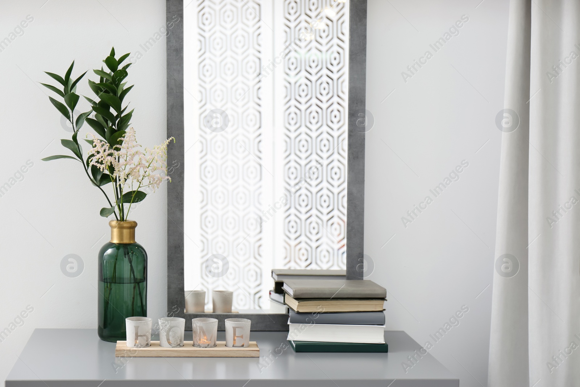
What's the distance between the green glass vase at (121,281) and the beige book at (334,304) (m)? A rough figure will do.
0.5

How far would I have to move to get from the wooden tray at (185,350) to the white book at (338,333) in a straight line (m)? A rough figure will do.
0.3

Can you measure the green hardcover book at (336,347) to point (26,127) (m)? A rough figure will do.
0.9

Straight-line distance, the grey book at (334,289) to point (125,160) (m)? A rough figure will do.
0.5

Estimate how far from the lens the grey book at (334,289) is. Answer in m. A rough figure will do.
1.5

